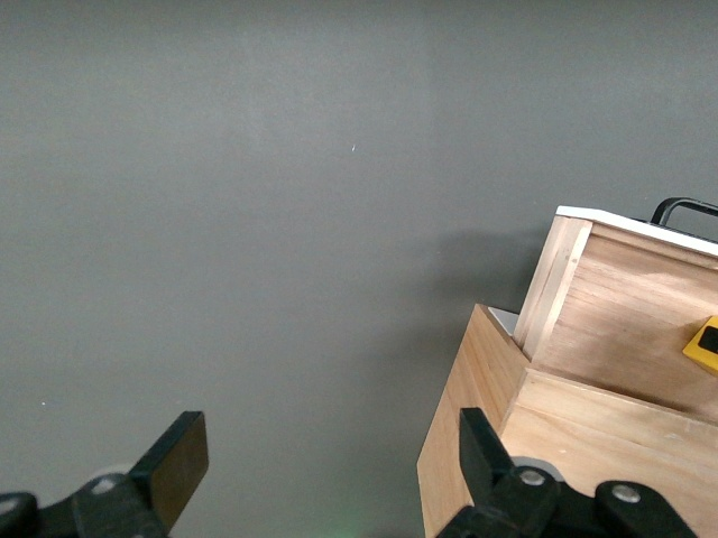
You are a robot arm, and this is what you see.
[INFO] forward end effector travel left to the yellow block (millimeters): 253
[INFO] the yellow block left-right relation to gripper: right
